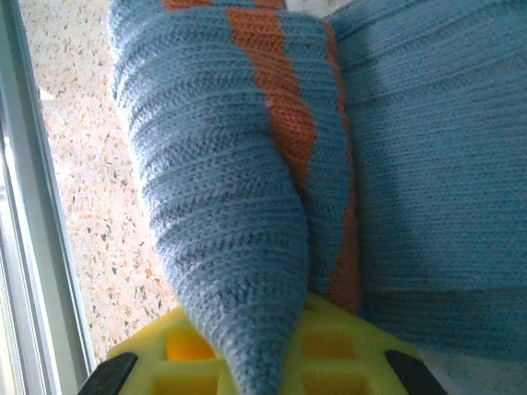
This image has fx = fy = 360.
If the end effector wanted to touch the sock at column 443, row 50, how should it shift along each of its own axes, in cm?
=> 4.0cm to the right, 6.3cm up and 1.4cm forward to get there.
